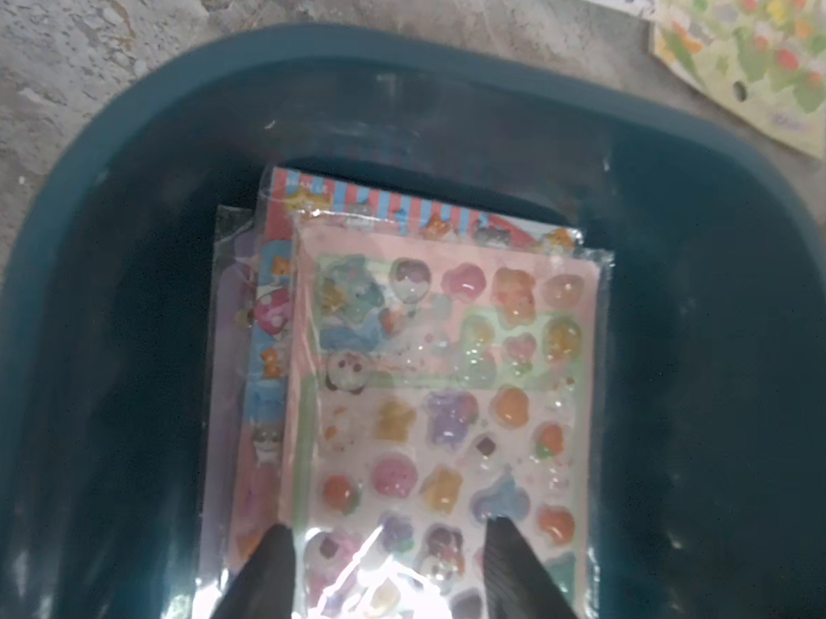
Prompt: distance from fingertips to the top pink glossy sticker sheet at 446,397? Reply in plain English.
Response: The top pink glossy sticker sheet at 446,397 lies roughly 3.5 cm from the fingertips.

